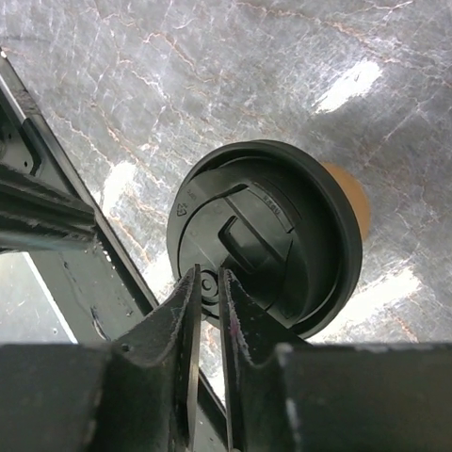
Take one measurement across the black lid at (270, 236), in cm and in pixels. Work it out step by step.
Real size ~ 8.0 cm
Opposite edges: (167, 221), (361, 250)
Size in the image = sqrt((361 - 167)**2 + (250 - 221)**2) = 196 px
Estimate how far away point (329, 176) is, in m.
0.136
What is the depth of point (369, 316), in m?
0.227
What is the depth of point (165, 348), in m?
0.074
